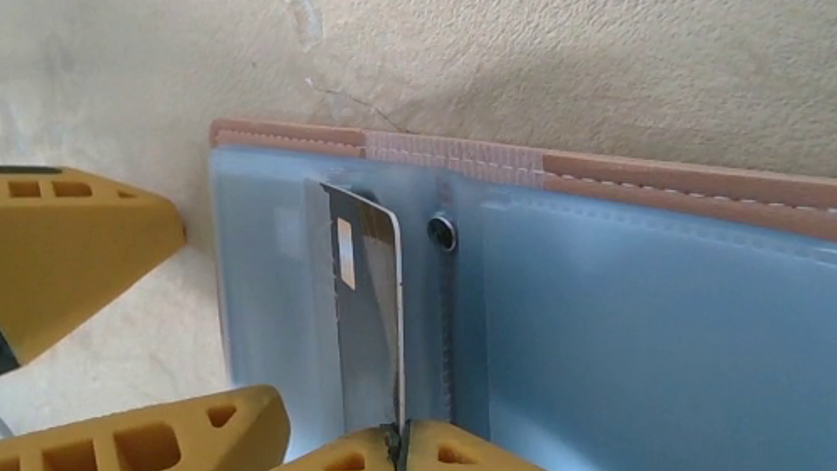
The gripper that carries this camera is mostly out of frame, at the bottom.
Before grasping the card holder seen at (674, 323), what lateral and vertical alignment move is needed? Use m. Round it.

right: 0.04m, up: 0.02m

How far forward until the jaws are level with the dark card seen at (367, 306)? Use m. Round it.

~0.04m

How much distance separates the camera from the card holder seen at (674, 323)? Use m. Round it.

~0.09m

